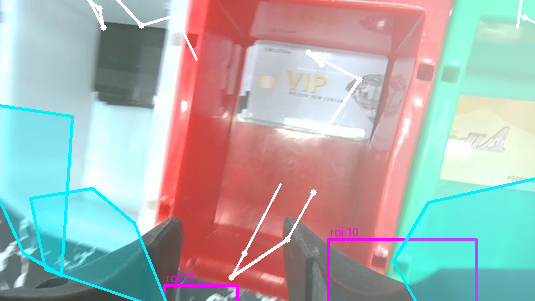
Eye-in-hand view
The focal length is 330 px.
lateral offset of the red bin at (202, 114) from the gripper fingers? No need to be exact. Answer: 17 millimeters left.
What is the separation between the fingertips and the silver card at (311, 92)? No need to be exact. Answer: Approximately 118 millimeters.
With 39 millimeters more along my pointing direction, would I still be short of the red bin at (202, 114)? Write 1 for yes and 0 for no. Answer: 1
